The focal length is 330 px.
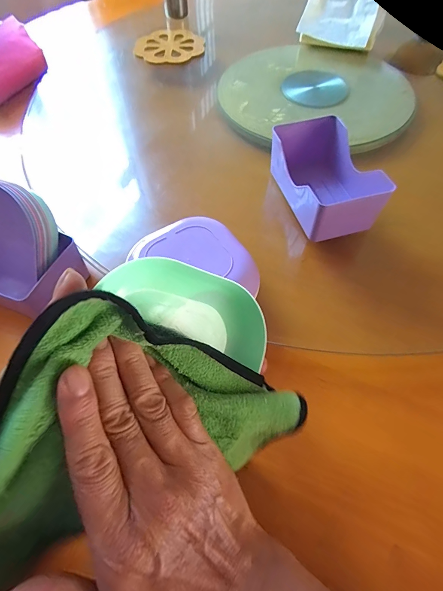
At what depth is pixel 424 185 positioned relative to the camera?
17.50 inches

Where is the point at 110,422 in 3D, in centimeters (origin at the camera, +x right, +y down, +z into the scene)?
(-6.0, 6.9, 17.7)

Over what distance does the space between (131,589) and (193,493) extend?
0.05 metres

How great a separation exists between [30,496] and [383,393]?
308 millimetres

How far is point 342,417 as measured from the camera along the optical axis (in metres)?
0.32

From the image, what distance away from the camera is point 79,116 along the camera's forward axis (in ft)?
4.78

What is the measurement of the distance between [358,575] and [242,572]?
0.14 m

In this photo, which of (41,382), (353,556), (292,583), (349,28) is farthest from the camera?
(349,28)

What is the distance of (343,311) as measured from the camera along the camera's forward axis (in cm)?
37.5

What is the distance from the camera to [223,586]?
170 millimetres

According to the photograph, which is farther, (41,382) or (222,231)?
(222,231)

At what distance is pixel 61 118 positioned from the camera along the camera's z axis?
55.40 inches

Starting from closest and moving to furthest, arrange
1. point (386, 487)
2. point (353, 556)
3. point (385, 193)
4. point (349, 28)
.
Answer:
point (353, 556) < point (386, 487) < point (385, 193) < point (349, 28)

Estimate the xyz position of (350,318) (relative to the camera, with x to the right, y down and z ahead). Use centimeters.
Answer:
(14.6, 2.5, 36.8)

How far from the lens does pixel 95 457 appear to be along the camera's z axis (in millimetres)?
161

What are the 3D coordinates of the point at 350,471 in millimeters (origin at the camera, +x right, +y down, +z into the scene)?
(116, 159, 295)

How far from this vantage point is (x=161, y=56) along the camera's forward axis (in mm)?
628

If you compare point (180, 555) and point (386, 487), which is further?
point (386, 487)

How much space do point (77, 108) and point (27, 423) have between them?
64.13 inches

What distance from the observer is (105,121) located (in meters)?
1.55

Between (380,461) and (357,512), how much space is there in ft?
0.16

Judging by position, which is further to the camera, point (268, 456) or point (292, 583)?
point (268, 456)

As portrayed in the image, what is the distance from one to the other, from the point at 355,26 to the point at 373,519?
2.488ft
